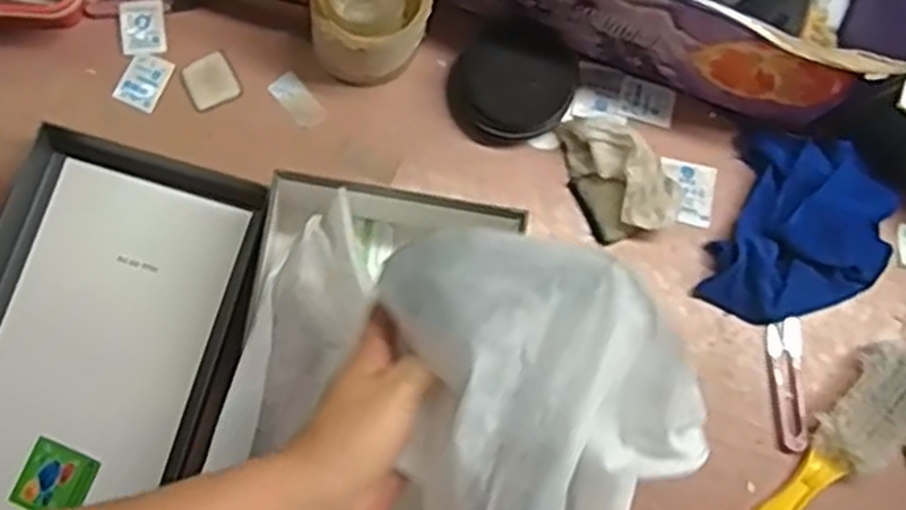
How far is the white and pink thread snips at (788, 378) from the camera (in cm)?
65.2
